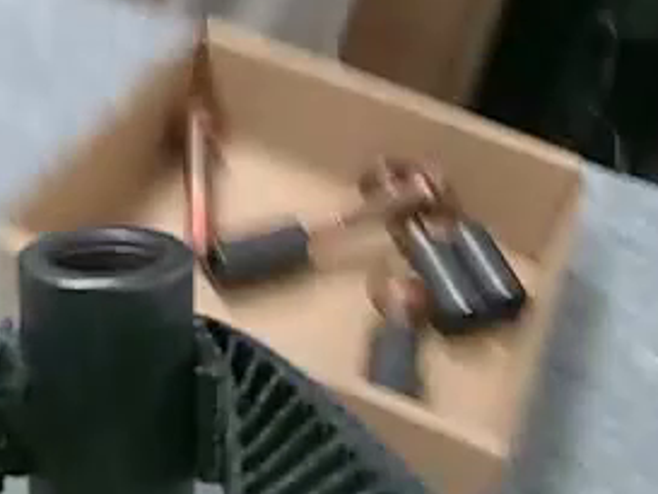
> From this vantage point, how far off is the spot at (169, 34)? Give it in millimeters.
~487 mm
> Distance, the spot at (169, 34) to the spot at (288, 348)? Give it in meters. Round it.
~0.20 m
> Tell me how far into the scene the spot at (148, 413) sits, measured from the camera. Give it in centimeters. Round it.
~13 cm
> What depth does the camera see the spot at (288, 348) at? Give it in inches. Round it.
~14 in
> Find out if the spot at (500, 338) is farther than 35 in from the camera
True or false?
False
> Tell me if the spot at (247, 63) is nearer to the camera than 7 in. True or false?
False
